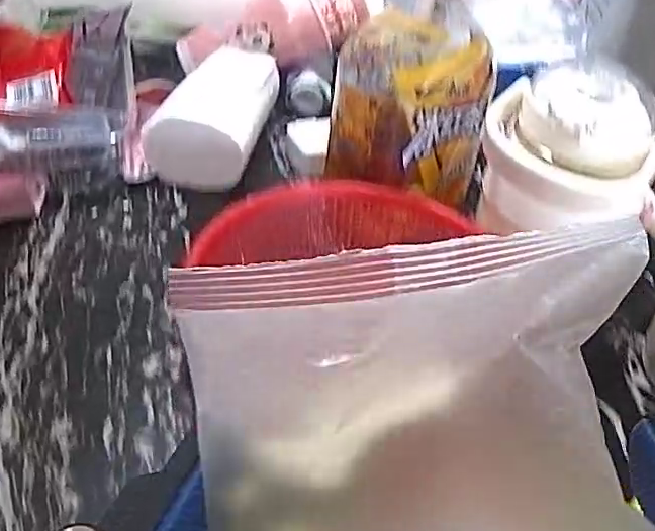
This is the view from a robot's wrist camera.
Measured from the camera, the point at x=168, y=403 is 31.8 cm away.
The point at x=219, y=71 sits 49.1 cm from the camera.
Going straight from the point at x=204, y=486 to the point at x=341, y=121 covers 32.0 cm.
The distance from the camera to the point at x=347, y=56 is 36.9 cm.
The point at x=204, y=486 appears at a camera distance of 10.0 cm.
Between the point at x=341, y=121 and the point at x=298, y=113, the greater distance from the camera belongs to the point at x=298, y=113.
